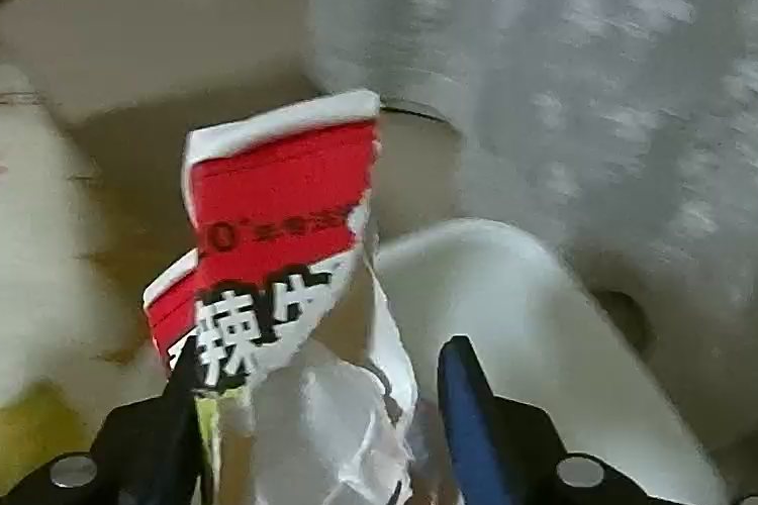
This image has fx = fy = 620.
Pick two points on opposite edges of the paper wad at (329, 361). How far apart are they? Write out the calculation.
Actual size ≈ 3.7 cm
Endpoints: (197, 381), (405, 350)
Apparent size = √((405 - 197)² + (381 - 350)²) = 210 px
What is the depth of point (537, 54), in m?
0.46
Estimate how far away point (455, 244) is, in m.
0.33
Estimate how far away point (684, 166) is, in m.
0.43
